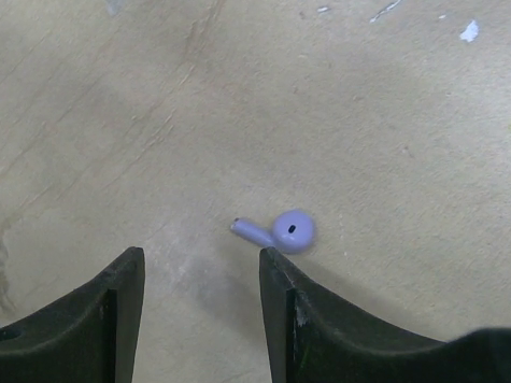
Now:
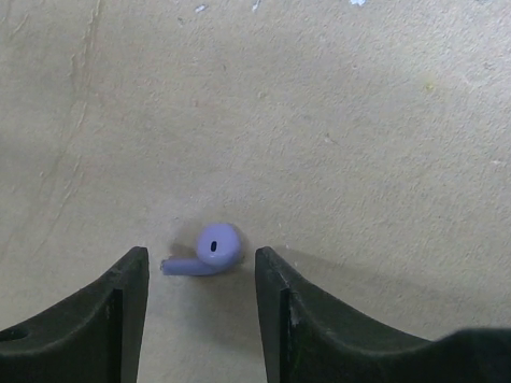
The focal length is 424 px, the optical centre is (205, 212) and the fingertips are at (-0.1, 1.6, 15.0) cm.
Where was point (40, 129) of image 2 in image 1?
[144, 78]
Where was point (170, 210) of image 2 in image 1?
[244, 178]
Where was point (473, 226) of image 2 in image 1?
out of view
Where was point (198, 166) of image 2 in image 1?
[281, 145]
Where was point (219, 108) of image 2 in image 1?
[315, 99]
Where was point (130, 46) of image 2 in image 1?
[250, 26]
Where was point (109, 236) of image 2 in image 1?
[180, 187]
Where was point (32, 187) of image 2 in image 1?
[121, 127]
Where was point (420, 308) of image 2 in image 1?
[448, 320]
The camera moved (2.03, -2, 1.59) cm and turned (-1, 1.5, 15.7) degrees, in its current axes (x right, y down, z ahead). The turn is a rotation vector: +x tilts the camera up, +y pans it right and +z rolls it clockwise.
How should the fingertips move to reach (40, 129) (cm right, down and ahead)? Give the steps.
Same point in image 1: (144, 78)
Lens distortion: small
With the camera's turn undone = (144, 78) rotated by (1, -1.5, -15.7) degrees = (97, 92)
Parallax in x = 97 - 40 = 57 px
Pixels from centre = 97 - 205 = -108 px
Depth = (focal length * move right - pixels from centre * move ahead) / parallax = (424 * 2.03 - (-108) * 1.59) / 57 = (860.72 - (-171.72)) / 57 = 1032.44 / 57 = 18.1 cm
Right of the camera = (x - centre x) * depth / focal length = (40 - 205) * 18.1 / 424 = -7.0 cm
Down from the camera = (y - centre y) * depth / focal length = (129 - 212) * 18.1 / 424 = -3.5 cm
From the fingertips = (right, down, depth) - fingertips = (-7.0, -3.5, 18.1) - (-0.1, 1.6, 15.0) = (-6.9, -5.1, 3.1) cm
Would the fingertips close on that exact spot? no
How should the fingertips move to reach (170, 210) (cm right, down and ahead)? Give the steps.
Same point in image 1: (244, 178)
Lens distortion: small
With the camera's turn undone = (244, 178) rotated by (1, -1.5, -15.7) degrees = (221, 163)
Parallax in x = 221 - 170 = 51 px
Pixels from centre = 221 - 205 = 16 px
Depth = (focal length * move right - pixels from centre * move ahead) / parallax = (424 * 2.03 - 16 * 1.59) / 51 = (860.72 - 25.44) / 51 = 835.28 / 51 = 16.4 cm
Right of the camera = (x - centre x) * depth / focal length = (170 - 205) * 16.4 / 424 = -1.4 cm
Down from the camera = (y - centre y) * depth / focal length = (210 - 212) * 16.4 / 424 = -0.1 cm
From the fingertips = (right, down, depth) - fingertips = (-1.4, -0.1, 16.4) - (-0.1, 1.6, 15.0) = (-1.3, -1.7, 1.4) cm
Would the fingertips close on that exact spot? no
